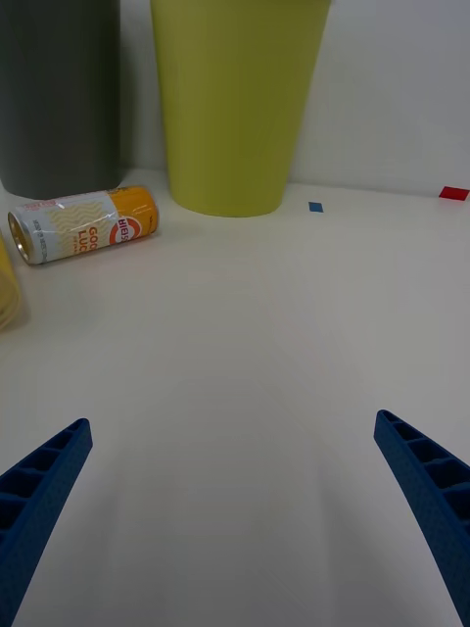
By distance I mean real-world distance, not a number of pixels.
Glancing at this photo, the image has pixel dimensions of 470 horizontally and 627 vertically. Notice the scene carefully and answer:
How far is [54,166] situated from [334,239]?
13.78 inches

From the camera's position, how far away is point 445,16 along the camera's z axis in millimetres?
495

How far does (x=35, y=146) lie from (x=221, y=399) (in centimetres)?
39.0

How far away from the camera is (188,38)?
1.222ft

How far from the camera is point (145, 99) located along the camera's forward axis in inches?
21.82

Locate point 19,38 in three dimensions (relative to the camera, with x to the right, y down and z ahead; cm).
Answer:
(-20.8, -26.8, 37.0)

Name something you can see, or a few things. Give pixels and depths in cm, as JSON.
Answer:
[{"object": "light green bin", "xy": [235, 102], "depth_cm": 40.0}, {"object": "gray bin", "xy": [59, 98], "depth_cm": 41.8}]

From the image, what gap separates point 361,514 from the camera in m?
0.19

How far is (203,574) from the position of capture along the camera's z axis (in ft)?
0.53

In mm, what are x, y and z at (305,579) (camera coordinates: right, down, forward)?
(31, 113, 163)

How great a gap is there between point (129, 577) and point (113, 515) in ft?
0.09

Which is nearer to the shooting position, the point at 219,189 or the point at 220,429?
the point at 220,429

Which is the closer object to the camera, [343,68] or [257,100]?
[257,100]

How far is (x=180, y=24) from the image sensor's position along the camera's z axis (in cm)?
36.8

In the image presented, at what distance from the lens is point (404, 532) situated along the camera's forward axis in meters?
0.18

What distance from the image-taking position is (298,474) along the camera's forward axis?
203 millimetres

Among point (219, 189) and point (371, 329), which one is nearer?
point (371, 329)

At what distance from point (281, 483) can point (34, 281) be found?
0.27m
